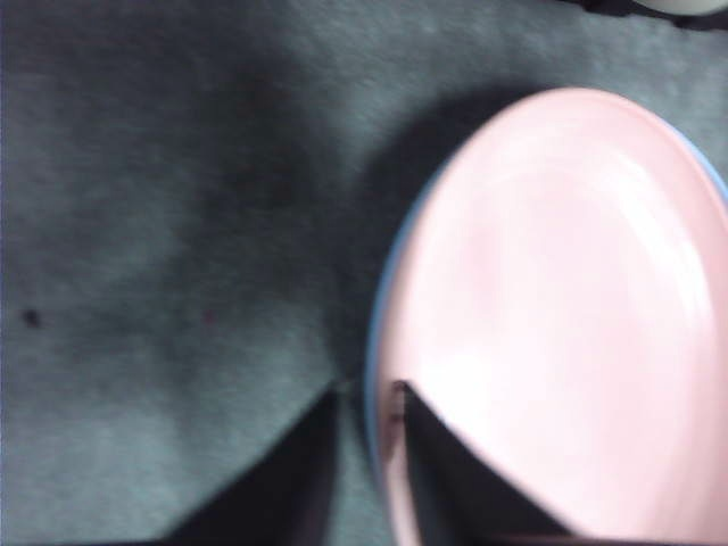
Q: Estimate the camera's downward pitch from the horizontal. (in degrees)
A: 65
